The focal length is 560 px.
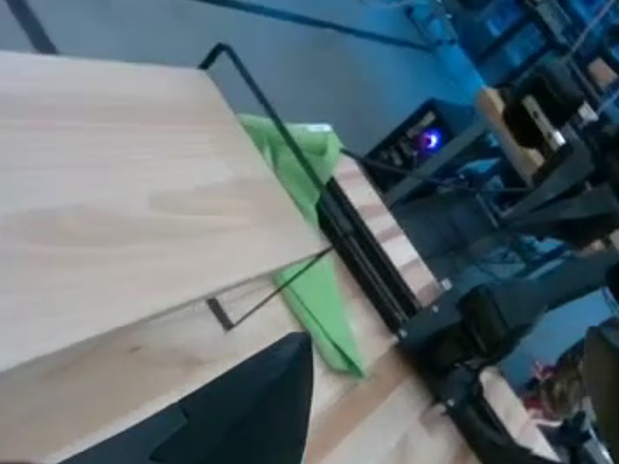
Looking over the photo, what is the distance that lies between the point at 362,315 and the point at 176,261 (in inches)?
15.57

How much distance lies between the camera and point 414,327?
2.442 feet

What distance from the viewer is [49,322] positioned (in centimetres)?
30.3

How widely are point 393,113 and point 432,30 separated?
4.749 ft

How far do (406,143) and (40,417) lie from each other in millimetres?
2497

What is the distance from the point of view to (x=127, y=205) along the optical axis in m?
0.380

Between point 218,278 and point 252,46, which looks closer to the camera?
point 218,278

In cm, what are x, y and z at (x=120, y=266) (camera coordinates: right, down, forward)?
(-10.9, 2.1, 35.0)

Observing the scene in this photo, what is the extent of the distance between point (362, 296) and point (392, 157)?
206.3 cm

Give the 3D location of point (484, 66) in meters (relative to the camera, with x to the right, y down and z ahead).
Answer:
(1.412, -1.332, 4.438)

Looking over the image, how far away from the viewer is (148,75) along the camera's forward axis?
18.61 inches

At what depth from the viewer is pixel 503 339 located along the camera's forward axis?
2.121ft

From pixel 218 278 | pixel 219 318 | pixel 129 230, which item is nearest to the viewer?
pixel 129 230

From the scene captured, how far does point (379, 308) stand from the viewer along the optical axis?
75.9 centimetres

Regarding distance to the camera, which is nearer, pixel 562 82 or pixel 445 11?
pixel 562 82

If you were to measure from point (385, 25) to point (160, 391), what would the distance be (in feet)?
14.273

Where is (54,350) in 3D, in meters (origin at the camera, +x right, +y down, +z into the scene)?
(-0.124, 0.059, 0.297)

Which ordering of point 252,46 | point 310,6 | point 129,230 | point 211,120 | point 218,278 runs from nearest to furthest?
point 129,230 < point 218,278 < point 211,120 < point 252,46 < point 310,6

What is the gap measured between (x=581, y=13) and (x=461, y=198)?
2246mm

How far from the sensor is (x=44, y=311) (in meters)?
0.305

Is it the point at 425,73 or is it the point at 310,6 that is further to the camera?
the point at 425,73

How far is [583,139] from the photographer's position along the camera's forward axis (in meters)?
0.380

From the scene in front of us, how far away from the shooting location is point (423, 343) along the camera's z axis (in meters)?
0.725
